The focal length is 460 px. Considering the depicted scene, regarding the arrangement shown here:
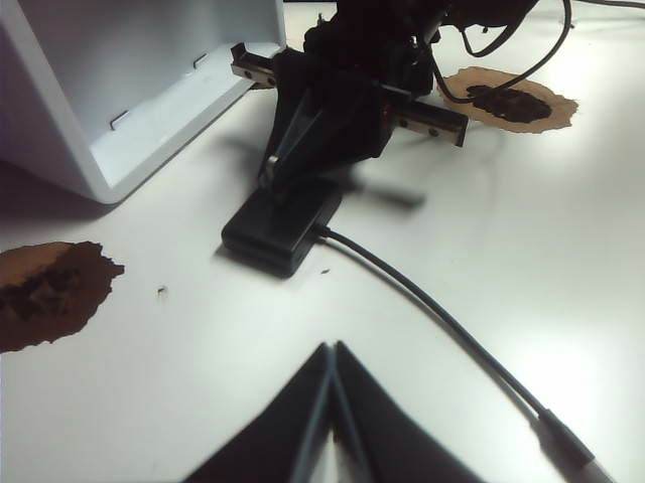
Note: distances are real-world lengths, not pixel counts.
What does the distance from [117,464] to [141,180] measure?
0.20 meters

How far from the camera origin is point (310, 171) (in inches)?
11.26

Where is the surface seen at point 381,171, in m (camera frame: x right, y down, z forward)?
(0.038, -0.054, 0.345)

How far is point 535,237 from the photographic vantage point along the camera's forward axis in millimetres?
303

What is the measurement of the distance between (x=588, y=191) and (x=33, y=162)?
1.300 feet

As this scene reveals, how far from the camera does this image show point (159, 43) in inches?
14.67

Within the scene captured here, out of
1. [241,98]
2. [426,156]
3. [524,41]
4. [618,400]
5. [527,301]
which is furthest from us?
[524,41]

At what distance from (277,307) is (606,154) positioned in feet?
0.91

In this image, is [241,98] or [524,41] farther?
[524,41]

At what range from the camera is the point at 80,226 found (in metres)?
0.33

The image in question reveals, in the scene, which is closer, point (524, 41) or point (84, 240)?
point (84, 240)

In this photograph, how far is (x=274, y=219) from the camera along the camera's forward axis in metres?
0.29

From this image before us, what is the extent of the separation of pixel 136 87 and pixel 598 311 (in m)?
0.37

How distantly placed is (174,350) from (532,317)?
0.21 metres

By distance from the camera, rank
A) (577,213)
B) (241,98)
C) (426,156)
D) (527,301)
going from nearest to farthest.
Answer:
(527,301) < (577,213) < (426,156) < (241,98)

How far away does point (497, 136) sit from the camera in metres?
0.37

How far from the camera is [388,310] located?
268 millimetres

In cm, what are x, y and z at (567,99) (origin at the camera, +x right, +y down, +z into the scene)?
(20.5, -12.5, 39.7)

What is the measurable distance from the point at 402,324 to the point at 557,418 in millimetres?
88

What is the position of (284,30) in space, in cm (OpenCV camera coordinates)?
(-4.4, -20.3, 43.8)

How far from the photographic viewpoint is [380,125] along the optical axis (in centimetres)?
28.6

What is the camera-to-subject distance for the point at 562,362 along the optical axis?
249 millimetres

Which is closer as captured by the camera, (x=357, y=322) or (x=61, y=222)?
(x=357, y=322)
